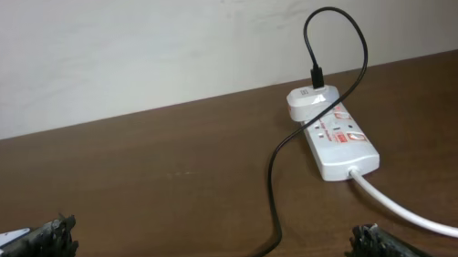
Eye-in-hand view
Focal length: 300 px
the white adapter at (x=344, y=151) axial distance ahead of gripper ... 0.23 meters
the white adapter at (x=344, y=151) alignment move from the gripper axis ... 0.15 meters to the right, 0.10 meters down
